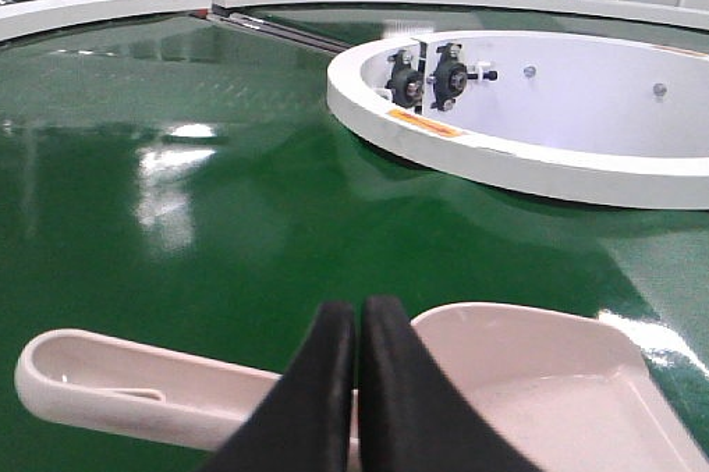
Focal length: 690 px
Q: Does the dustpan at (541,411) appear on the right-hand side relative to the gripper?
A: Yes.
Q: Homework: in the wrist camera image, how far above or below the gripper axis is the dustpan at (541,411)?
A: 166 mm down.
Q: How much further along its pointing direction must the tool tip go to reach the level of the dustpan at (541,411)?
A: 176 mm.
